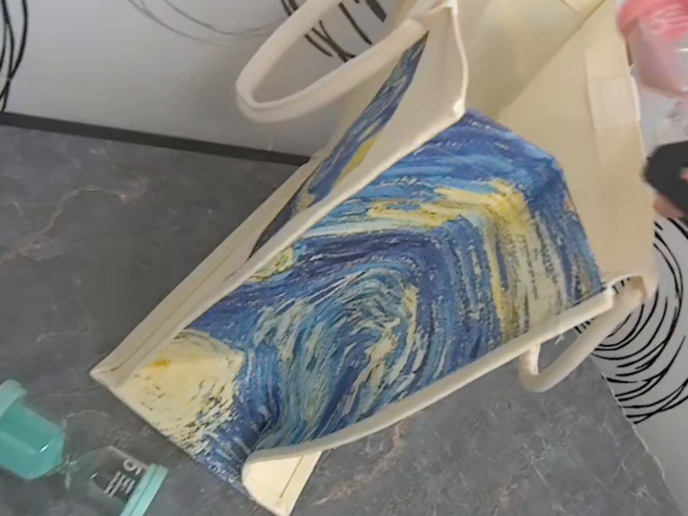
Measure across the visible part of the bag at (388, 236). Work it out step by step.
Actual size ≈ 43.4 cm
Endpoints: (180, 445), (617, 8)
Size in the image = sqrt((617 - 180)^2 + (445 - 8)^2) = 618 px
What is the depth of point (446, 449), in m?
0.562
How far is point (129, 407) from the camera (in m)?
0.423
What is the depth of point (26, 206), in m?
0.464
